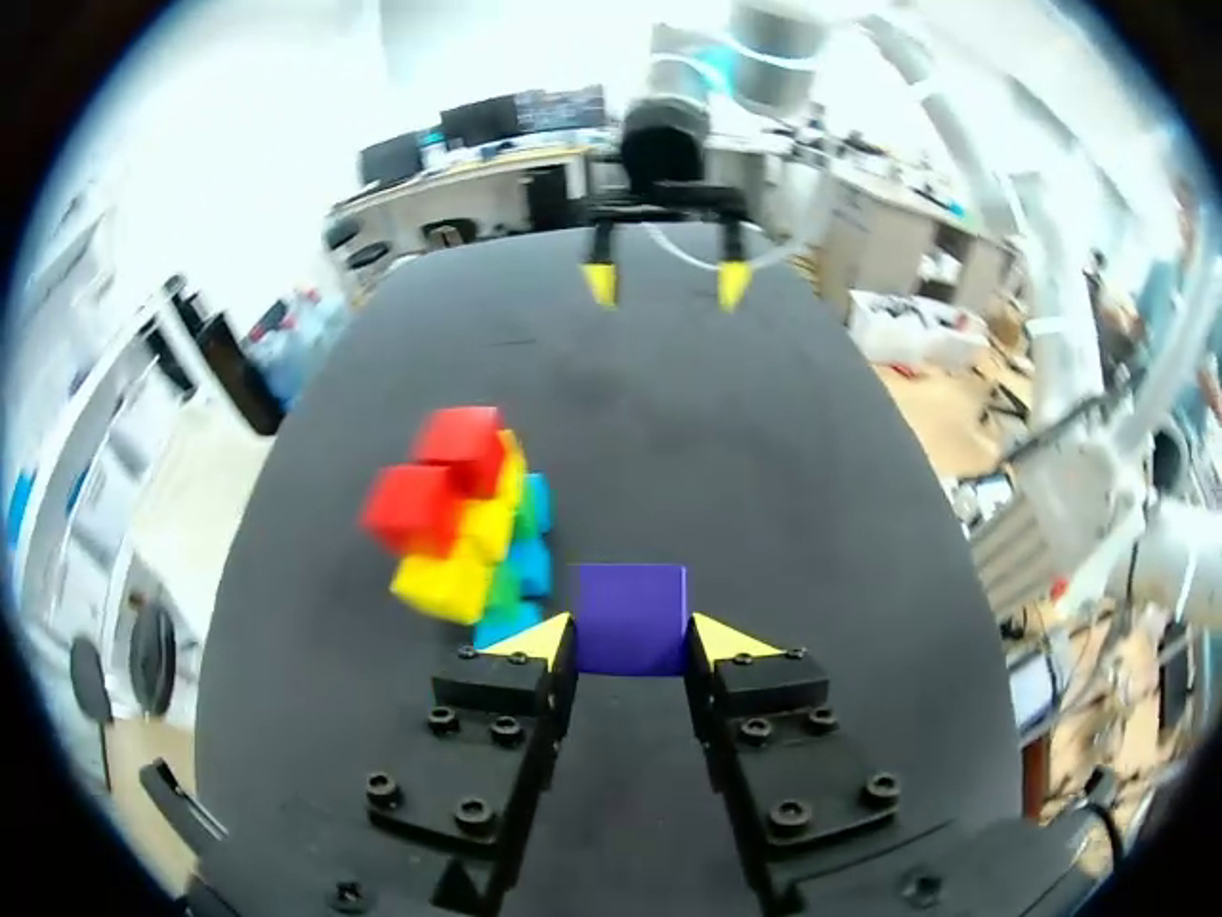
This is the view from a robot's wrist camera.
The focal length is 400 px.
how wide the purple cube is in inches?
1.2
